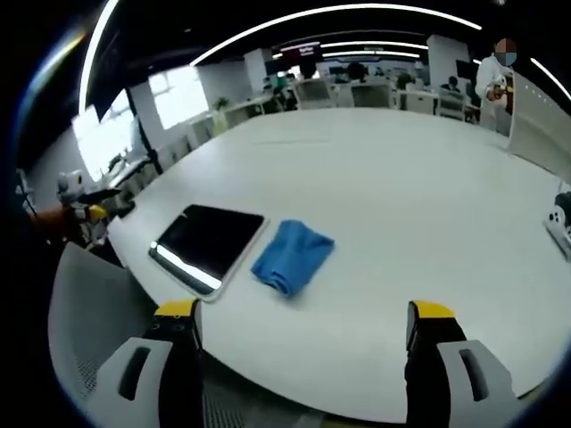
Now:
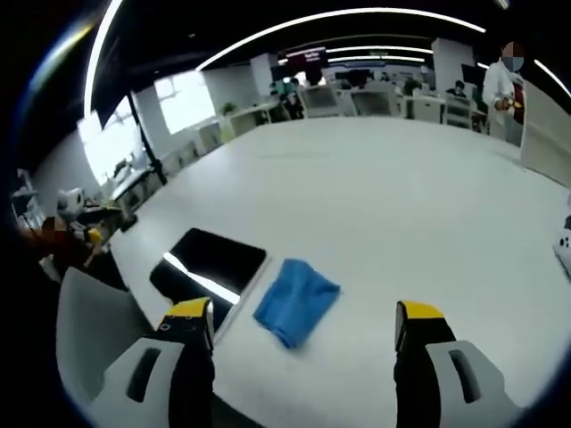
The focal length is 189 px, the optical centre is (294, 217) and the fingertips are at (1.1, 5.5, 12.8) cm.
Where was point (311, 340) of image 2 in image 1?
[308, 288]
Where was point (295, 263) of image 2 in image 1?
[291, 222]
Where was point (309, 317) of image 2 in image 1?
[305, 267]
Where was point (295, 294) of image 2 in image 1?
[291, 246]
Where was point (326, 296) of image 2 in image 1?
[321, 248]
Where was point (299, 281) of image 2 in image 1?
[295, 236]
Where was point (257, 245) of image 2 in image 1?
[254, 212]
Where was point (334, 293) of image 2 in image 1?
[329, 246]
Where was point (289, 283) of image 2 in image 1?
[285, 238]
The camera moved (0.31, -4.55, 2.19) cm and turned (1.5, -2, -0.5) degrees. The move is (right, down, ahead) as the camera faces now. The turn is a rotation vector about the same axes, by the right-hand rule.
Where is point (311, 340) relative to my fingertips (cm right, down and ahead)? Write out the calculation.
In image 1: (308, 288)
Lens distortion: too large to triangulate
Depth: about 17.3 cm
Right of the camera: about 1.9 cm
Down from the camera: about 13.3 cm
Offset = (right, down, depth) - fingertips = (1.9, 13.3, 17.3) - (1.1, 5.5, 12.8) = (0.8, 7.8, 4.5) cm
Between the fingers? no
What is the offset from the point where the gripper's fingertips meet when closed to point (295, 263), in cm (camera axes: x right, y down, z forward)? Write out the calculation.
In image 1: (291, 222)
Lens distortion: small
Without the rotation = (291, 222) rotated by (-1.5, 2, 0.5) degrees = (298, 227)
Disparity in y = 227 - 263 = -36 px
Pixels from centre = 227 - 217 = 10 px
Depth = (focal length * move down - pixels from centre * move ahead) / disparity = (189 * (-4.55) - 10 * 2.19) / (-36) = (-859.95 - 21.9) / (-36) = -881.85 / (-36) = 24.5 cm
Right of the camera: about 0.2 cm
Down from the camera: about 6.1 cm
Offset = (right, down, depth) - fingertips = (0.2, 6.1, 24.5) - (1.1, 5.5, 12.8) = (-0.9, 0.6, 11.7) cm
Between the fingers? no
